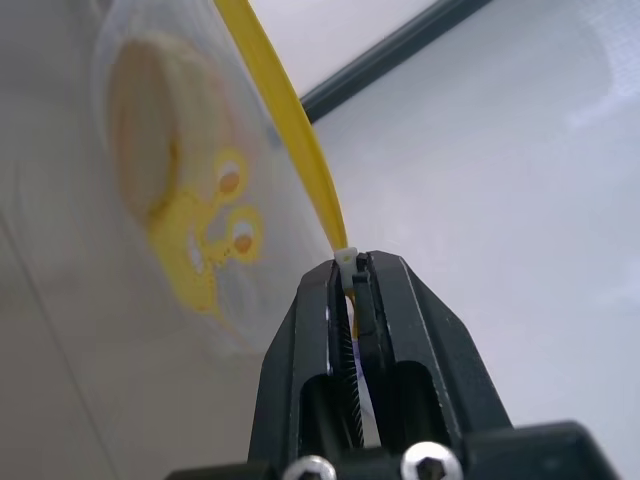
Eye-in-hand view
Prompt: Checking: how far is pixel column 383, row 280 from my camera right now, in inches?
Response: Somewhere near 3.1 inches.

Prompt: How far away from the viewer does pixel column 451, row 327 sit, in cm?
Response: Pixel column 451, row 327 sits about 6.9 centimeters away.

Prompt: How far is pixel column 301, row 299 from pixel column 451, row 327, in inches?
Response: roughly 1.1 inches

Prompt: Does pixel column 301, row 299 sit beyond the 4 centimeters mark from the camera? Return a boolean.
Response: true

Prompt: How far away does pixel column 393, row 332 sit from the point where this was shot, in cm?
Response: 6.7 centimeters or so.

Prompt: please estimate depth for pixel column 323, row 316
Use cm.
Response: Roughly 7.5 centimeters.

